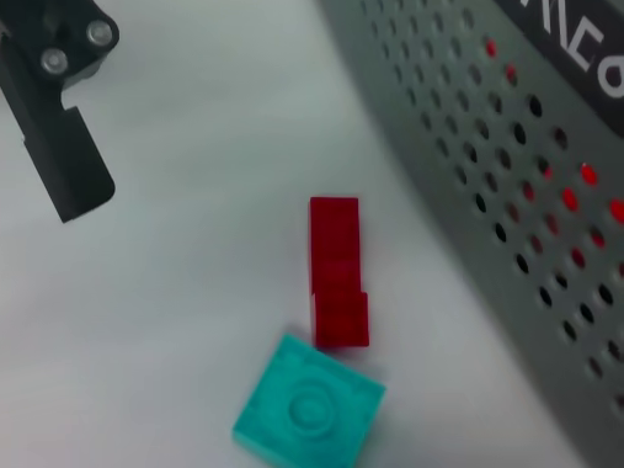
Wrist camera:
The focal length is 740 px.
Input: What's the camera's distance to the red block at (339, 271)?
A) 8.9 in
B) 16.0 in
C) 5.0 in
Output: A
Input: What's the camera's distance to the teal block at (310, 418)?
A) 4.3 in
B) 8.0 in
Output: B
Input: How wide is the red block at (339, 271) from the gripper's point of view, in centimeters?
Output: 1.5 cm
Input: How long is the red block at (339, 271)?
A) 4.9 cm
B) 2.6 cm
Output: A
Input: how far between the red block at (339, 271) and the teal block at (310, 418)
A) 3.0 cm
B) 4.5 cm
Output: B
